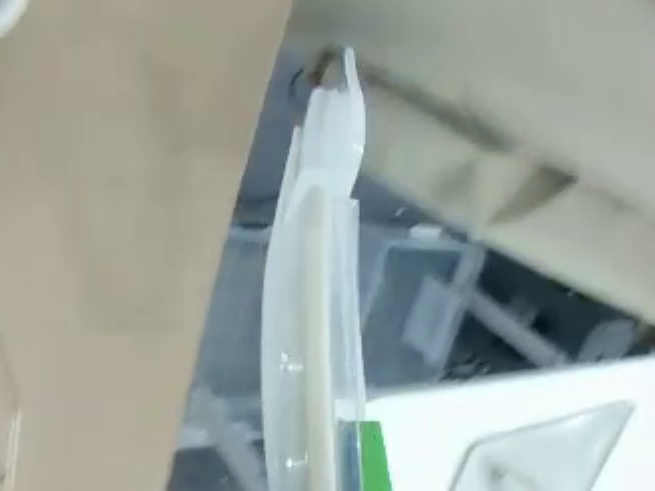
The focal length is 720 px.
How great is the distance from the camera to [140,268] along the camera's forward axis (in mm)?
489

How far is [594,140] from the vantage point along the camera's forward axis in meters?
0.462

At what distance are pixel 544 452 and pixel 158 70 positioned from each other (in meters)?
0.760

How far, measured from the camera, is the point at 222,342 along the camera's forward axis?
170.2 cm

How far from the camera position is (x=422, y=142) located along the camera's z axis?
1.912 feet

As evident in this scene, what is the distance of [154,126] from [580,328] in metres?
1.574

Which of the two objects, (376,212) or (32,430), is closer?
(32,430)

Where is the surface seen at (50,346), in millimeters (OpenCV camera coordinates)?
(-190, 66, 471)

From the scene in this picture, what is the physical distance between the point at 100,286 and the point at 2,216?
8.8 centimetres

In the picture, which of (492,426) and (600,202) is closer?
(600,202)

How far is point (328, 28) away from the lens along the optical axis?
601 mm

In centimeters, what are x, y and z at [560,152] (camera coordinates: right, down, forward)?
(15.9, -6.6, 48.1)

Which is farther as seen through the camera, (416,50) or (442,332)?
(442,332)

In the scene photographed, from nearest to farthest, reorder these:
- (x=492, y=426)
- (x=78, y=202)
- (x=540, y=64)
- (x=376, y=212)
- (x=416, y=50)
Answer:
(x=78, y=202), (x=540, y=64), (x=416, y=50), (x=492, y=426), (x=376, y=212)

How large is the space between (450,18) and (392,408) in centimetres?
38.7

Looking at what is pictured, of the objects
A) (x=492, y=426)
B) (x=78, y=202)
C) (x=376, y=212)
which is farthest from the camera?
(x=376, y=212)

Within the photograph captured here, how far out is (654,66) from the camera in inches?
16.69

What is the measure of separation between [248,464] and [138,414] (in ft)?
1.679

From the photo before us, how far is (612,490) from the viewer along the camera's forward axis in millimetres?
1172

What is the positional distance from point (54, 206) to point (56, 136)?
45mm

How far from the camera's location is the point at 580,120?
466 mm

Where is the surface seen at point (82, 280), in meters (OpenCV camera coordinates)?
(-0.163, 0.021, 0.466)

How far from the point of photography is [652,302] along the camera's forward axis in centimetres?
46.9
